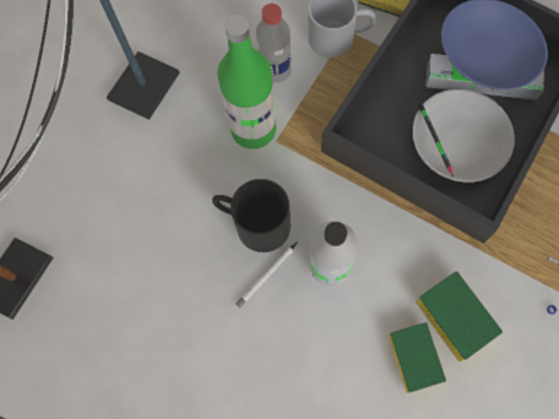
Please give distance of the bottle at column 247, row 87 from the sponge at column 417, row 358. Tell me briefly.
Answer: Best guess: 45 centimeters.
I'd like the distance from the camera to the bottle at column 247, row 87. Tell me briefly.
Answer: Roughly 90 centimeters from the viewpoint.
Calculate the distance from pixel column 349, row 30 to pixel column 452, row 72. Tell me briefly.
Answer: Looks like 19 centimeters.
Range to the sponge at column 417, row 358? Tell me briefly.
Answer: 94 centimeters, roughly.
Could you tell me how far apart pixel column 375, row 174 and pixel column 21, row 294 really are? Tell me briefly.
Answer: Around 56 centimeters.
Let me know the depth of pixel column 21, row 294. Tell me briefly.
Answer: Looks like 101 centimeters.
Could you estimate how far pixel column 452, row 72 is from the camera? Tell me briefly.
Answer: Close to 107 centimeters.
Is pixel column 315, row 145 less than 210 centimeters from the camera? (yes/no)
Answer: Yes.
